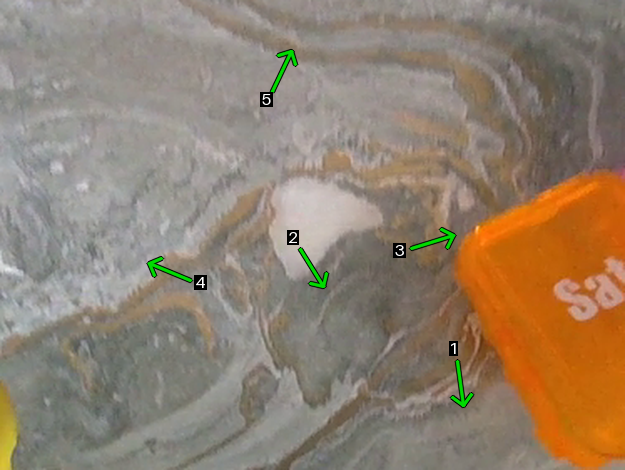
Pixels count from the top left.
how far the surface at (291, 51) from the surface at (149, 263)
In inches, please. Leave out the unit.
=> 2.0
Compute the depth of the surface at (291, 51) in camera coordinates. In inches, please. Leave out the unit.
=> 5.2
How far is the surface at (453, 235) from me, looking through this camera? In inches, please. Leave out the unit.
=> 5.0
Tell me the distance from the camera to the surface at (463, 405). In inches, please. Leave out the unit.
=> 4.9
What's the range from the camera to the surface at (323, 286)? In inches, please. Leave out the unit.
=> 5.0
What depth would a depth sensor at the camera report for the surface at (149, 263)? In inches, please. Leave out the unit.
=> 5.2
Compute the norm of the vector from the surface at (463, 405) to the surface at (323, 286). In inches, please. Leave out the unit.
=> 1.3
